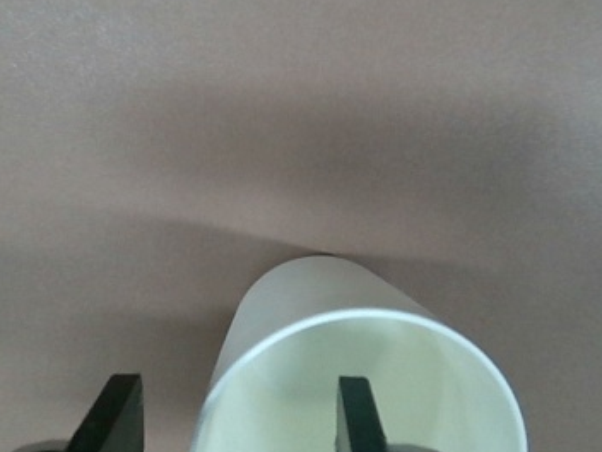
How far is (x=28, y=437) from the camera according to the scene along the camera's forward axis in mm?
230

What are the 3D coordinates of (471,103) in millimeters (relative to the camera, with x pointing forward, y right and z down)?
(219, 56, -41)

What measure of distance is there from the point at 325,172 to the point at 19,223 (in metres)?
0.102

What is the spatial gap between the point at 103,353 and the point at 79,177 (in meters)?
0.061

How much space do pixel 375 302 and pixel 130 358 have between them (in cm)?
10.6

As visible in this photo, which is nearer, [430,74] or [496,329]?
[430,74]

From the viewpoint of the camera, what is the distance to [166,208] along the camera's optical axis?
0.713ft

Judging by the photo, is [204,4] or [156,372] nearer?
[204,4]

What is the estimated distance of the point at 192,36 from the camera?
206 mm

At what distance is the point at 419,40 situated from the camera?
0.213 m

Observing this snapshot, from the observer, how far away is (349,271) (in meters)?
0.208

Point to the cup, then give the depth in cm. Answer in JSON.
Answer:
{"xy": [310, 305], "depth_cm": 15.8}

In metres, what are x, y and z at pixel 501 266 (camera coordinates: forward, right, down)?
(0.233, 0.069, 0.014)

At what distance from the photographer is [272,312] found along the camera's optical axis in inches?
6.64

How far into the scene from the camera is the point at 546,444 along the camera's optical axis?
0.250m

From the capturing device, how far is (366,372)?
0.766ft

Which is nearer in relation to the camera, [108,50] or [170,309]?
[108,50]

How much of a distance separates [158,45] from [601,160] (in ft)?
0.503
